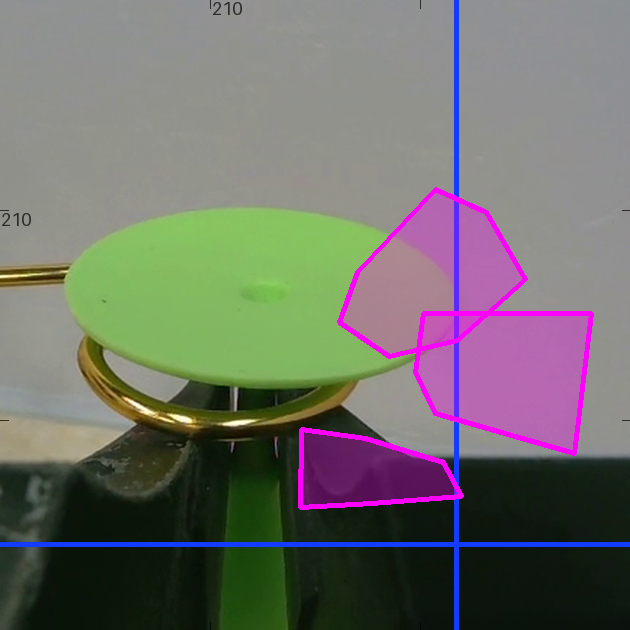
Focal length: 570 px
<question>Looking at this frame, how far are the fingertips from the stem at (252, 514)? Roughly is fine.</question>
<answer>Roughly 5 centimeters.</answer>
